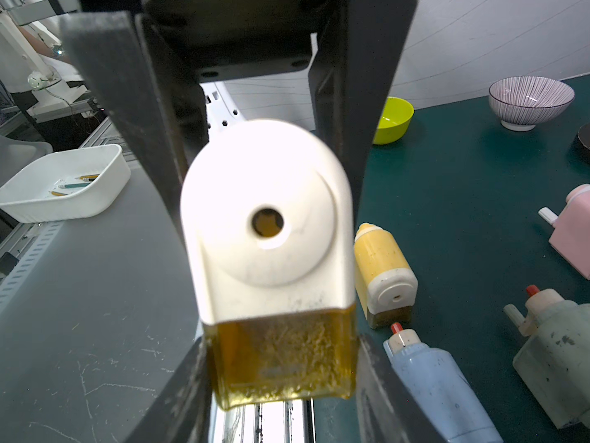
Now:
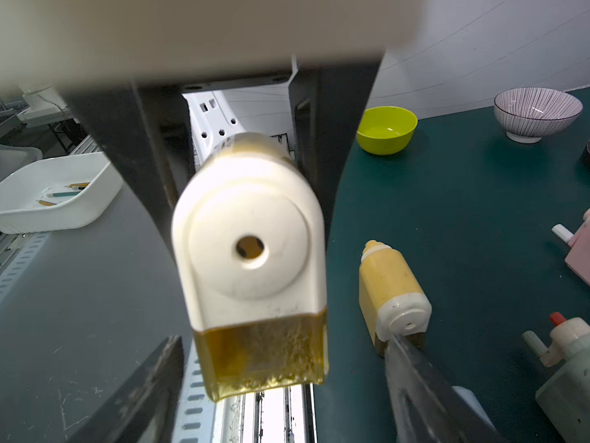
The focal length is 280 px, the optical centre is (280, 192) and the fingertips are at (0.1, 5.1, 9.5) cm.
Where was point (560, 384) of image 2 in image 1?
[531, 347]
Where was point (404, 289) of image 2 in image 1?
[392, 265]
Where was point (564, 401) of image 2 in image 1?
[535, 363]
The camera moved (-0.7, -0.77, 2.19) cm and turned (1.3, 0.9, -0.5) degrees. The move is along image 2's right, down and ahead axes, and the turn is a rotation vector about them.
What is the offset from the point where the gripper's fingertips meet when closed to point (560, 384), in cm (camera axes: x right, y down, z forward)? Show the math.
Same point in image 1: (531, 347)
Lens distortion: small
Corrected for the turn = (531, 347) rotated by (-1.3, -0.9, 0.5) degrees = (525, 355)
Disparity in x = 525 - 560 = -35 px
Pixels from centre = 525 - 280 = 245 px
Depth = (focal length * move right - pixels from centre * move ahead) / disparity = (280 * (-0.7) - 245 * 2.19) / (-35) = (-196 - 536.55) / (-35) = -732.55 / (-35) = 20.9 cm
Right of the camera ≈ 20.9 cm
Down from the camera ≈ 13.4 cm
Offset = (right, down, depth) - fingertips = (20.9, 13.4, 20.9) - (0.1, 5.1, 9.5) = (20.8, 8.3, 11.4) cm
Would closing now pinch that exact spot? no
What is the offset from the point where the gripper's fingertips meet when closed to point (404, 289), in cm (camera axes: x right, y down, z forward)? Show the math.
Same point in image 1: (392, 265)
Lens distortion: small
Corrected for the turn = (392, 265) rotated by (-1.3, -0.9, 0.5) degrees = (387, 272)
Disparity in x = 387 - 404 = -17 px
Pixels from centre = 387 - 280 = 107 px
Depth = (focal length * move right - pixels from centre * move ahead) / disparity = (280 * (-0.7) - 107 * 2.19) / (-17) = (-196 - 234.33) / (-17) = -430.33 / (-17) = 25.3 cm
Right of the camera ≈ 11.2 cm
Down from the camera ≈ 8.2 cm
Offset = (right, down, depth) - fingertips = (11.2, 8.2, 25.3) - (0.1, 5.1, 9.5) = (11.1, 3.1, 15.8) cm
Would closing now pinch that exact spot? no
